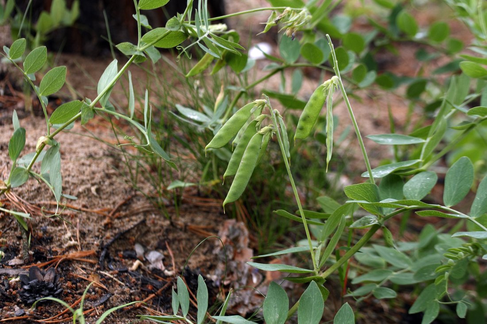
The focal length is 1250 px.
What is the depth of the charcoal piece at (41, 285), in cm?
79.9
